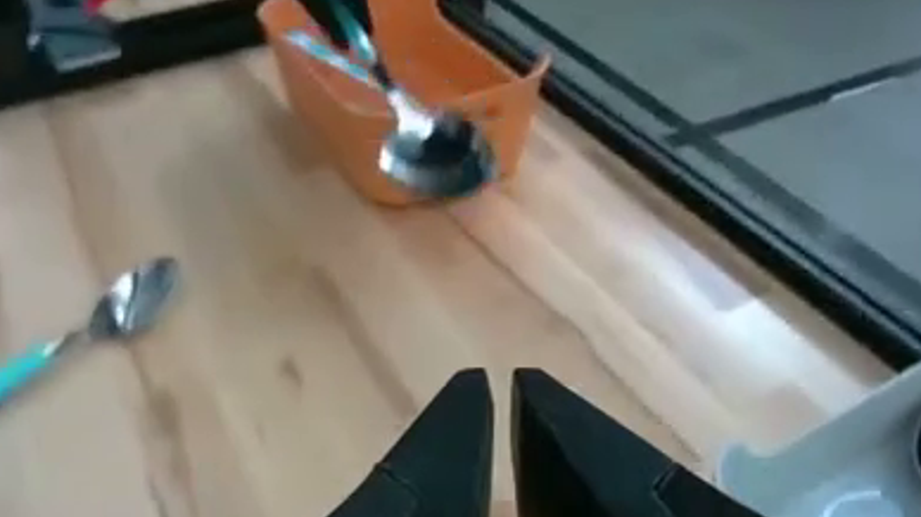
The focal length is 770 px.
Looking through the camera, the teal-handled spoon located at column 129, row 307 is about 42.7 centimeters away.
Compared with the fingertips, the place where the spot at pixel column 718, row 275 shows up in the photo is higher.
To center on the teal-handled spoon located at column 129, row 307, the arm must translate left.
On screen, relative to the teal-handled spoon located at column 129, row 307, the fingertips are lower.
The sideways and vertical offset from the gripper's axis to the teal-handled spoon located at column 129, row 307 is 18.3 centimeters to the left and 11.1 centimeters down.
